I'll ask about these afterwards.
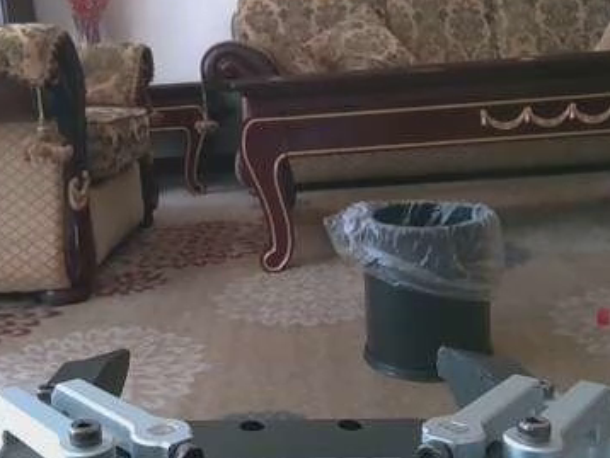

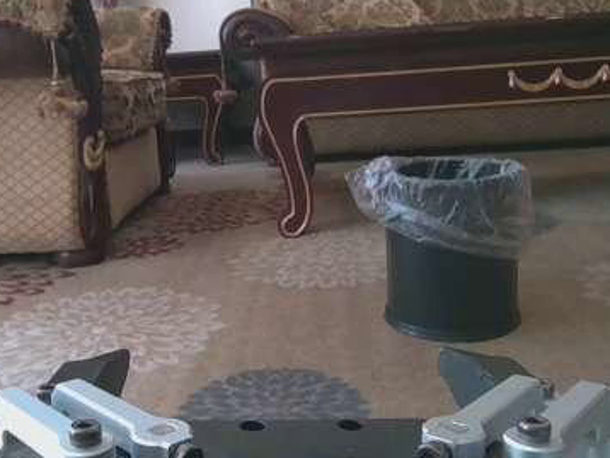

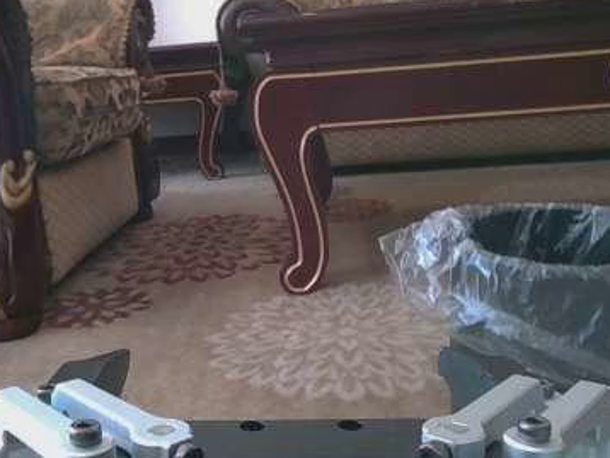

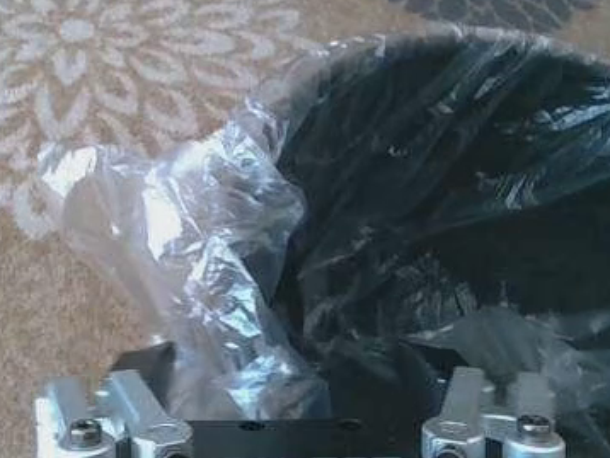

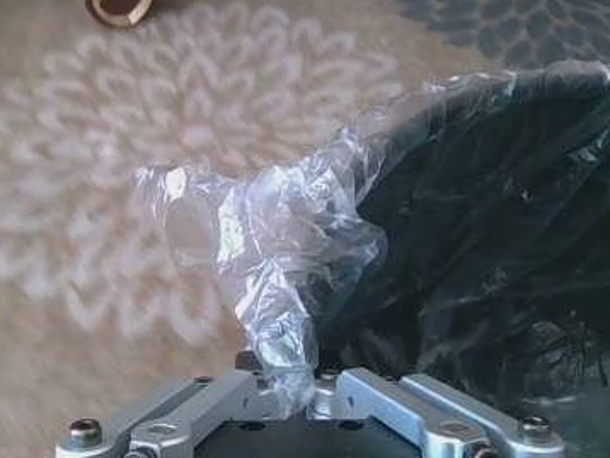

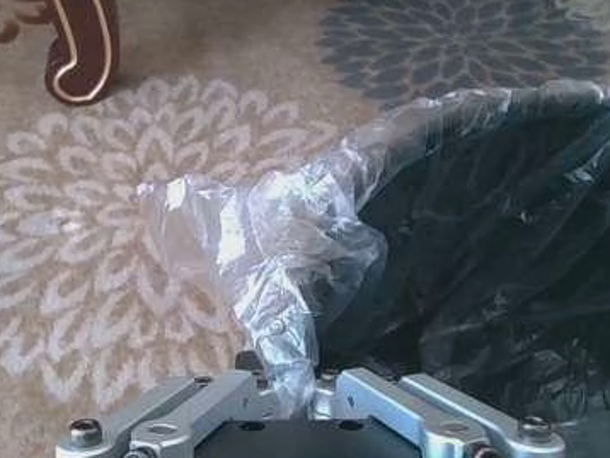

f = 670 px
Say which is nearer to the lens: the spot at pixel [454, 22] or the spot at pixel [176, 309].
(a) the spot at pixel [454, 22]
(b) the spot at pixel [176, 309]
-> b
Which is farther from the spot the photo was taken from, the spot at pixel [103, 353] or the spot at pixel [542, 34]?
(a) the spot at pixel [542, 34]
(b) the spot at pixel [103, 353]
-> a
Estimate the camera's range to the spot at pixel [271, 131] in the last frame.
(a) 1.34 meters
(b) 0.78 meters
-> b
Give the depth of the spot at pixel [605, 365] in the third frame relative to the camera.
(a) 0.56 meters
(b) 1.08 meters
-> a
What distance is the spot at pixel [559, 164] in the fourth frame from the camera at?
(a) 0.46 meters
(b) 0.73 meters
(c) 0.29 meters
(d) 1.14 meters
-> c
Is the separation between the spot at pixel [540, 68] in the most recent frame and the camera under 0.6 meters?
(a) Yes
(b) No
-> b
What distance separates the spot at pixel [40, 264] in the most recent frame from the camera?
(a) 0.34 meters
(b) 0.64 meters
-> b
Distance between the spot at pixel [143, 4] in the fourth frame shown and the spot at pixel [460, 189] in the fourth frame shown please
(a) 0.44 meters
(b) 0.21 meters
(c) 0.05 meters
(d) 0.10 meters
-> a
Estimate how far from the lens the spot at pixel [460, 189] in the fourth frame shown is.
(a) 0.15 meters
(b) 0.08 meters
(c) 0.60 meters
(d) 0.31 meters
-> d
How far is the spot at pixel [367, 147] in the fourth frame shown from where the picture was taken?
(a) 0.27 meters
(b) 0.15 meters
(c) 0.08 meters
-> a
